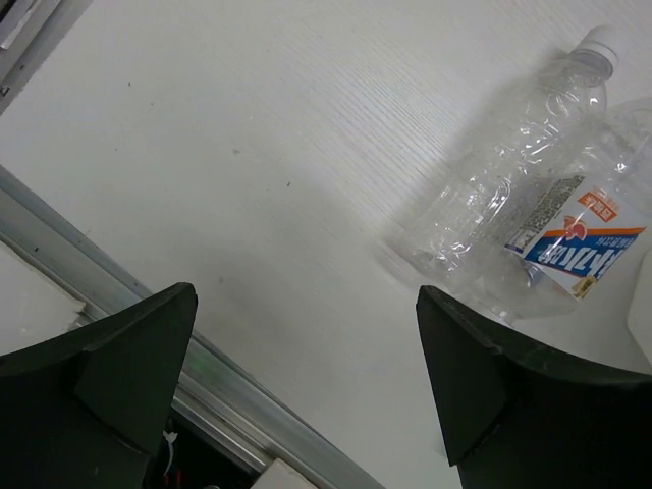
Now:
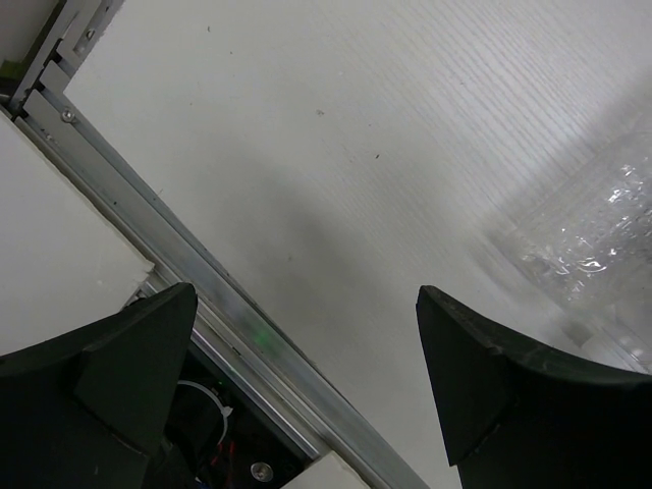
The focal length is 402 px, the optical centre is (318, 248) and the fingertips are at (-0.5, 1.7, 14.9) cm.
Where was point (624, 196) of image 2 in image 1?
[476, 198]
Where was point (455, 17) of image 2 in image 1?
[337, 73]
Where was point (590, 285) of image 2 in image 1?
[460, 264]
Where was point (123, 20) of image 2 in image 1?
[45, 79]
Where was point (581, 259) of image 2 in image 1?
[451, 244]
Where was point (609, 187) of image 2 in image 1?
[465, 193]
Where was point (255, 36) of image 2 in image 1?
[173, 89]
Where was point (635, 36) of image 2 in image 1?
[462, 86]
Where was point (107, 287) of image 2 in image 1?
[33, 334]
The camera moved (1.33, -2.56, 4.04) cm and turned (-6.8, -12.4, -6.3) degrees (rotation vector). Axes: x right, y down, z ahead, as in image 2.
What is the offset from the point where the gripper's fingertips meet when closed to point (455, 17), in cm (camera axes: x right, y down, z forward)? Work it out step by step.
Same point in image 1: (337, 73)
Lens distortion: small
Without the rotation = (337, 73) rotated by (6.8, 12.4, 6.3) degrees = (455, 13)
Parallax in y = 13 - 17 = -4 px, too small to triangulate
Depth by eye ≈ 23.7 cm
Right of the camera ≈ 8.2 cm
Down from the camera ≈ -13.8 cm
Offset = (right, down, depth) - fingertips = (8.2, -13.8, 23.7) - (-0.5, 1.7, 14.9) = (8.7, -15.5, 8.8) cm
Between the fingers? no
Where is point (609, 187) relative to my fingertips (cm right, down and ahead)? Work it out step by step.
Same point in image 1: (465, 193)
Lens distortion: small
Without the rotation = (465, 193) rotated by (6.8, 12.4, 6.3) degrees = (588, 158)
Parallax in y = 158 - 187 = -29 px
Pixels from centre = 158 - 248 = -90 px
Depth = (focal length × move down - pixels from centre × move ahead) / parallax = (402 × (-2.56) - (-90) × 4.04) / (-29) = (-1029.12 - (-363.6)) / (-29) = -665.52 / (-29) = 22.9 cm
Right of the camera ≈ 16.9 cm
Down from the camera ≈ -3.5 cm
Offset = (right, down, depth) - fingertips = (16.9, -3.5, 22.9) - (-0.5, 1.7, 14.9) = (17.4, -5.2, 8.0) cm
Between the fingers? no
